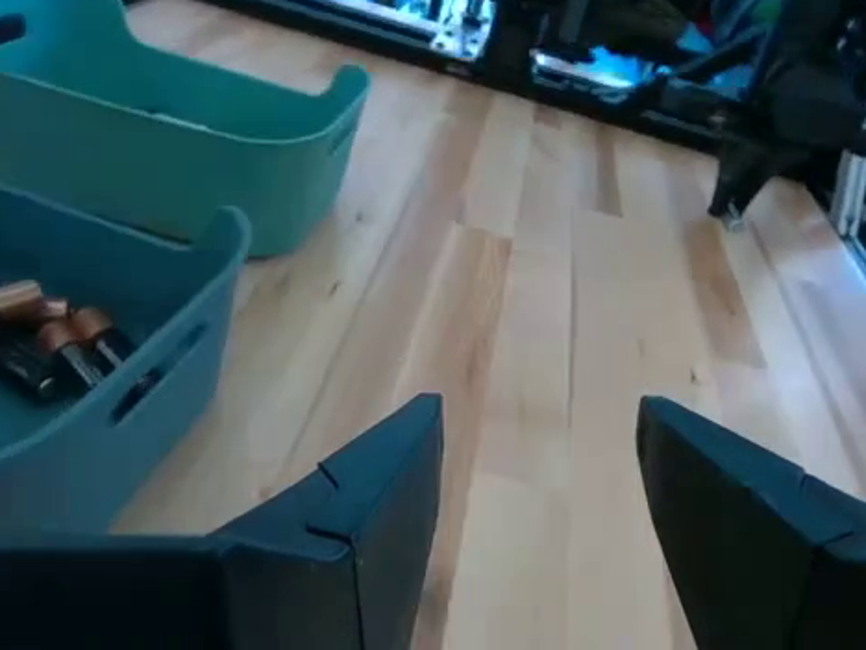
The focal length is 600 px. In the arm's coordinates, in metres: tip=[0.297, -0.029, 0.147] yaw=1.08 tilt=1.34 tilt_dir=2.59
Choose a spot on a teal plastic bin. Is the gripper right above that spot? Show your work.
Teal plastic bin: at (104, 123)
Going straight down, the gripper lands: below the picture
Gap right in the picture ≈ -0.183 m
Gap up in the picture ≈ 0.198 m
Picture right, in the arm's axes = (cos(yaw), sin(yaw)) = (cos(1.08), sin(1.08)) = (0.471, 0.882)
Picture up, in the arm's axes = (-sin(yaw), cos(yaw)) = (-0.882, 0.471)
Move = gap right * picture right + gap up * picture up = -0.183 * (0.471, 0.882) + 0.198 * (-0.882, 0.471) = (-0.261, -0.068) m
Goal = tip + move = (0.297, -0.029) + (-0.261, -0.068) = (0.036, -0.097) m
Distance to move = sqrt((-0.261)^2 + (-0.068)^2) = 0.270 m
Lined up (within 0.02 m)? 0.270 >= 0.02, so no
